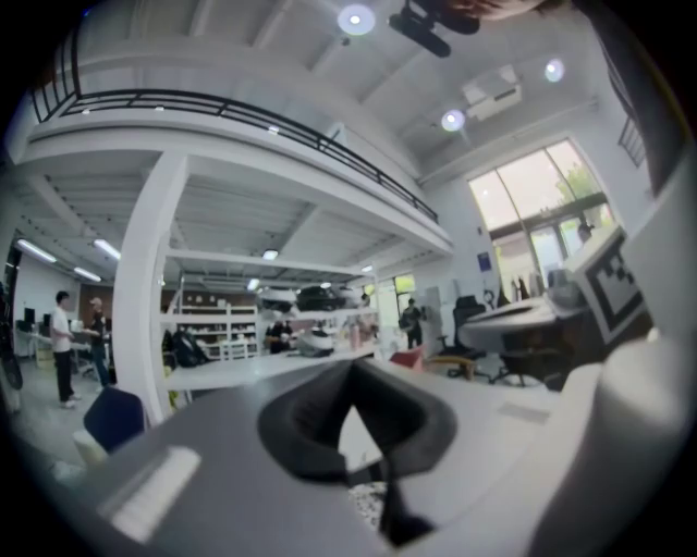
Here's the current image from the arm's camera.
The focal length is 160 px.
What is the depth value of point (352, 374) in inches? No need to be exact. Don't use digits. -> Four inches
